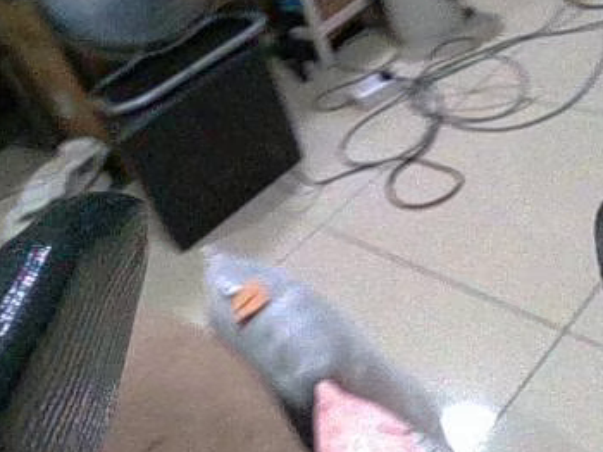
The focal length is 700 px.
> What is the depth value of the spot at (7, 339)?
About 0.067m.
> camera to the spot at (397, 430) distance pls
About 0.642m.
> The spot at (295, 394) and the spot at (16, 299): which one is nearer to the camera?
The spot at (16, 299).
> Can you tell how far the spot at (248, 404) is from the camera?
About 0.683m.
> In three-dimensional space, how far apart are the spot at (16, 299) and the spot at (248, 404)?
About 0.632m.
